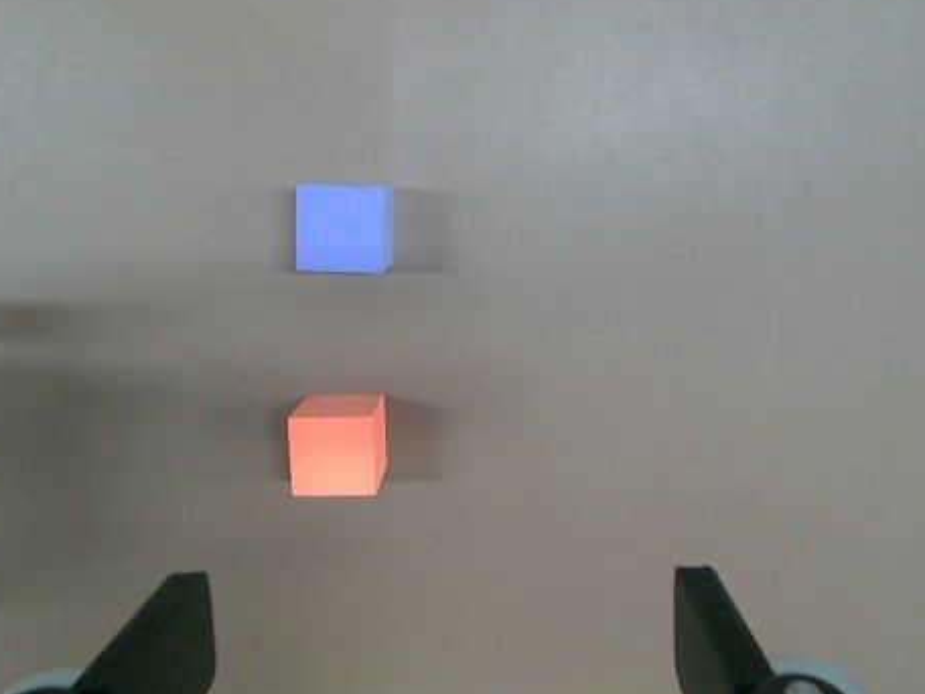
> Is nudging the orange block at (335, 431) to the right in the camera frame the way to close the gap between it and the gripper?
yes
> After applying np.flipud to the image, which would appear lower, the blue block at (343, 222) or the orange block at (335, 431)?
the blue block
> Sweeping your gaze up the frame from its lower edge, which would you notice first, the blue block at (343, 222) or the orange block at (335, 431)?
the orange block
